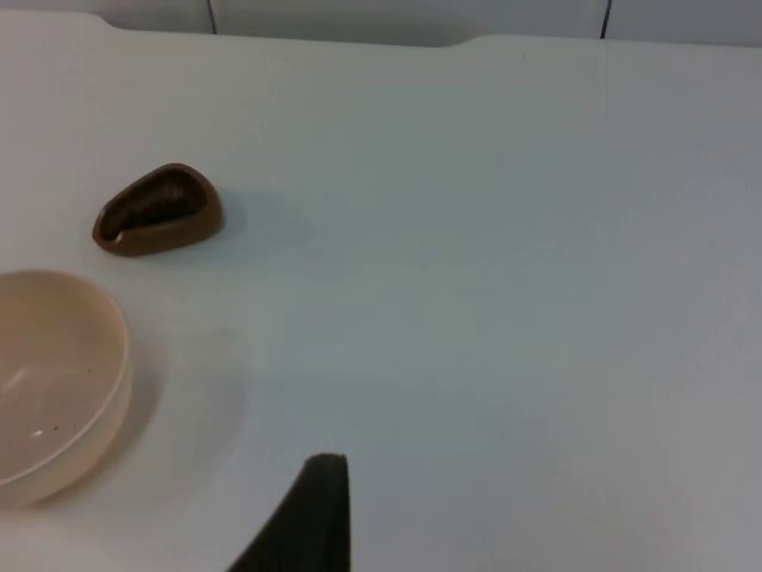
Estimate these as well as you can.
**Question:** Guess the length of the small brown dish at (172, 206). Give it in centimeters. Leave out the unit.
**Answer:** 9.2

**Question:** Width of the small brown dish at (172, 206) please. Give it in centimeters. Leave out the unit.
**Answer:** 5.7

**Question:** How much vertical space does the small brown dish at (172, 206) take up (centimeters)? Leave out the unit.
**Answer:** 3.7

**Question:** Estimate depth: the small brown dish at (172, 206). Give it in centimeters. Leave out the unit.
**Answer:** 54.2

